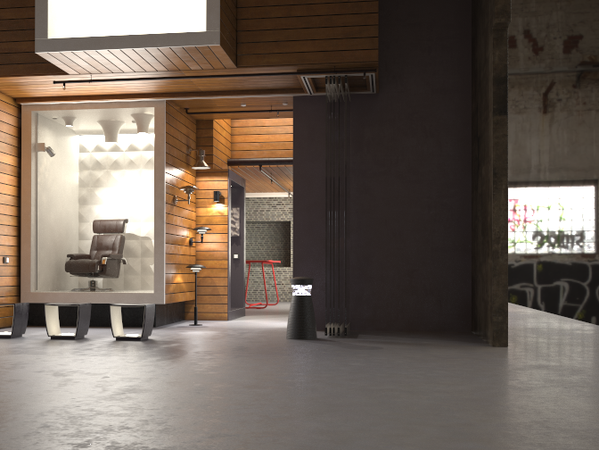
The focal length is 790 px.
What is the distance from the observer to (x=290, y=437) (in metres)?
3.56

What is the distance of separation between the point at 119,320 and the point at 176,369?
2.93m

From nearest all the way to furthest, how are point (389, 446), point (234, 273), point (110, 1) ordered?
1. point (389, 446)
2. point (110, 1)
3. point (234, 273)

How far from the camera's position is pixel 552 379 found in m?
5.61

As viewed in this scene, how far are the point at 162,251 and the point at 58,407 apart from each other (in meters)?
6.11

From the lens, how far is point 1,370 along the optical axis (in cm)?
581

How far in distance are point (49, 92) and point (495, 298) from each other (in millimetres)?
6152

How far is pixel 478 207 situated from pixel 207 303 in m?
4.59

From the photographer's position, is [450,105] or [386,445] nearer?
[386,445]

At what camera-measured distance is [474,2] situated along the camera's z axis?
32.3ft

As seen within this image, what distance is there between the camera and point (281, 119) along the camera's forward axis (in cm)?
1343

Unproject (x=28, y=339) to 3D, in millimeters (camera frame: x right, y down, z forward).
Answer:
(-2968, 1255, 8487)

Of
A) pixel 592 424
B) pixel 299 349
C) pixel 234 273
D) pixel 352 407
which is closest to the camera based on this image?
pixel 592 424

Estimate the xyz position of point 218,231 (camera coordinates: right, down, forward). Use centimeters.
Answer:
(-123, 10, 1201)

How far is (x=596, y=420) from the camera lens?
4.06 meters

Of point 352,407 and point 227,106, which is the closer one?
point 352,407

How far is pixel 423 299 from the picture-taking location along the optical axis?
33.0ft

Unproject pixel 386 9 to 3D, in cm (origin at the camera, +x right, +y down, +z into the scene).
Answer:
(111, -275, 1033)

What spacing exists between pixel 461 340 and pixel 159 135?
4.70 meters

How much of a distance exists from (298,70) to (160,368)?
4.37 metres

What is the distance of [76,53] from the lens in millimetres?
8381

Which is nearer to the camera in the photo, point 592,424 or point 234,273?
point 592,424

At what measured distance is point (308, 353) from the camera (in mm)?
7271
